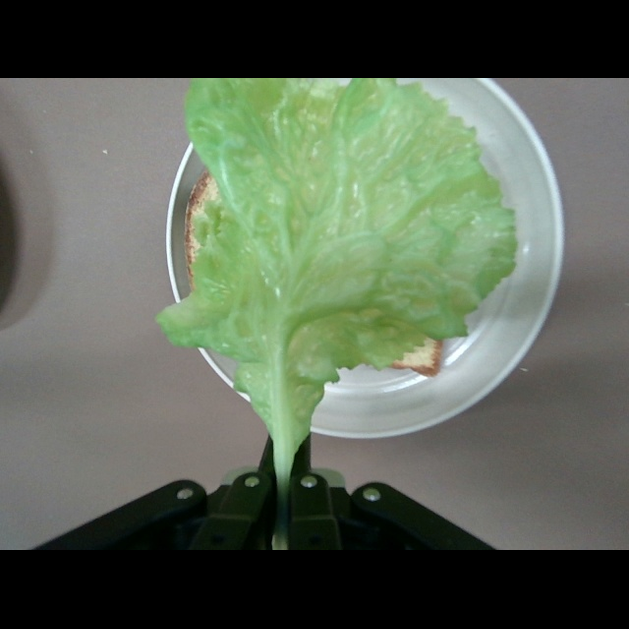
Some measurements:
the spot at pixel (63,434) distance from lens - 11 in
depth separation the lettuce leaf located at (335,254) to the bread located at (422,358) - 3 in
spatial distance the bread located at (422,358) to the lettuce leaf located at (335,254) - 4 in
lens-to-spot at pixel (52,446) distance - 12 in
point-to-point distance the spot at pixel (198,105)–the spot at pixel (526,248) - 6 in
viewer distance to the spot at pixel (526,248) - 7 in
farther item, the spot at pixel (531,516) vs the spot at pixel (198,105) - The spot at pixel (531,516)
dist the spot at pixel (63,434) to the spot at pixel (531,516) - 13 in
